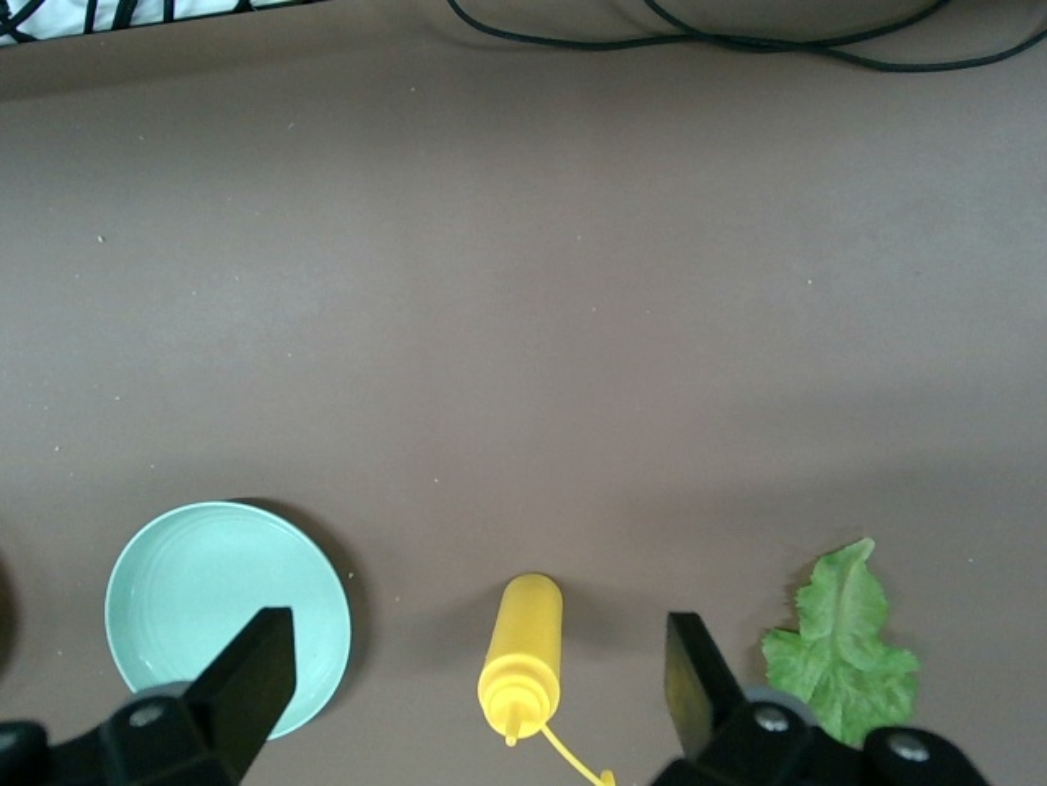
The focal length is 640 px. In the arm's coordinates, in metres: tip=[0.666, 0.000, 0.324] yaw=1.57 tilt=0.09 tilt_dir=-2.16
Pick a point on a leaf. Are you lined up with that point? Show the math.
Leaf: at (856, 680)
Spot straight below the gripper: (541, 445)
Error right in the picture ≈ 0.238 m
Error up in the picture ≈ -0.182 m
Picture right, in the arm's axes = (cos(yaw), sin(yaw)) = (cos(1.57), sin(1.57)) = (0.001, 1.000)
Picture up, in the arm's axes = (-sin(yaw), cos(yaw)) = (-1.000, 0.001)
Move = error right × picture right + error up × picture up = 0.238 × (0.001, 1.000) + (-0.182) × (-1.000, 0.001) = (0.182, 0.238) m
New position = tip + move = (0.666, 0.000) + (0.182, 0.238) = (0.848, 0.238) m
Length of the move = √(0.182² + 0.238²) = 0.300 m
Lined up (within 0.02 m)? 0.300 ≥ 0.02, so no
